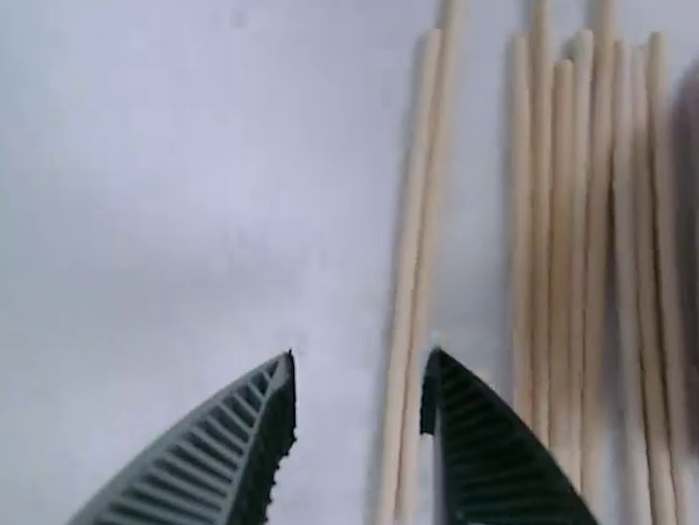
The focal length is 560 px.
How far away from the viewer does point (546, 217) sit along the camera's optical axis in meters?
0.181

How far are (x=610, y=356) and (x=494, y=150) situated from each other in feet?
0.244

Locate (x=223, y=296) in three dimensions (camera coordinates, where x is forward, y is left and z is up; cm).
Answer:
(19.0, 4.3, -1.1)

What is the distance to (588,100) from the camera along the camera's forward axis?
0.180 meters

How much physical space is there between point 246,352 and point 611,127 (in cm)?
13.7

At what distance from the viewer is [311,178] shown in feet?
0.613

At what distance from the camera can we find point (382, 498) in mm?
189

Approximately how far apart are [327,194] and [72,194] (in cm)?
8.8

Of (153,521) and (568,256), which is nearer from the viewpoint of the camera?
(153,521)

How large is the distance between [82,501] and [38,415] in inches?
1.34

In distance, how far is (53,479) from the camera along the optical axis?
0.642ft

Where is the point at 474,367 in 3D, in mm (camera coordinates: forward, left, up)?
(185, -41, -34)

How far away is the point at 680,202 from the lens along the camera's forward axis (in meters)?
0.178

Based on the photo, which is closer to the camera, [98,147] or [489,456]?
[489,456]

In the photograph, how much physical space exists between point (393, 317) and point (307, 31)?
0.098m

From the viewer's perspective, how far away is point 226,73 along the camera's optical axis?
7.41 inches

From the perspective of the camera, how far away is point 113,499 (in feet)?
0.276

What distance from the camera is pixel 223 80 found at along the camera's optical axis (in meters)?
0.188

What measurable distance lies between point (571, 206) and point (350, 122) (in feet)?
0.247

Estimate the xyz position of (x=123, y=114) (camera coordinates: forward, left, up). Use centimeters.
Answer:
(19.1, 7.7, 5.0)

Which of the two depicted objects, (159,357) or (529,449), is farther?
(159,357)
